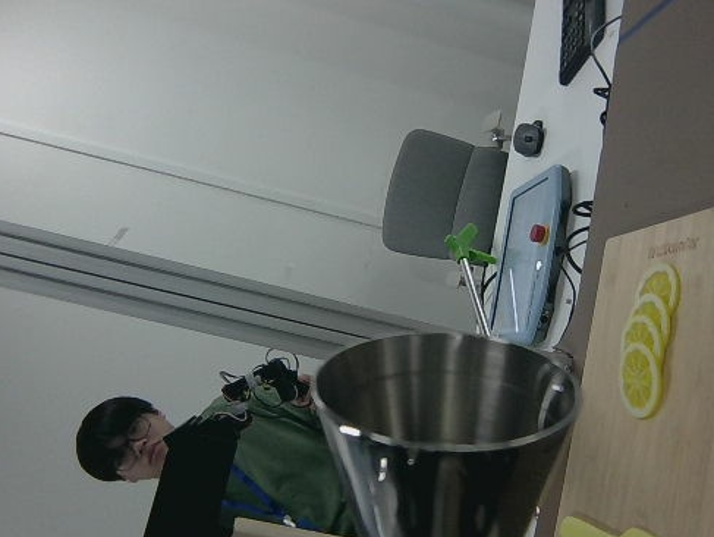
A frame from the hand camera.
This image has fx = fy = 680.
Camera distance of pixel <248, 198>? Use cm. Format: JSON
Answer: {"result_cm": 265}
From where the camera sits, does pixel <47, 31> lie nearer than pixel <654, 57>? Format: JSON
Answer: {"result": false}
From where this photo was taken, how far away is pixel <232, 150>? Use cm. Format: JSON
Answer: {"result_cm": 267}
Answer this for the image: pixel <156, 68> closer to the camera than pixel <522, 162>? Format: JSON
Answer: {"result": false}
I'd like the distance from the camera to pixel <390, 128>. Use cm. Format: JSON
Answer: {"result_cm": 276}
what is distance between pixel <654, 57> and pixel <47, 31>
Use cm. Format: JSON
Answer: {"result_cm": 256}
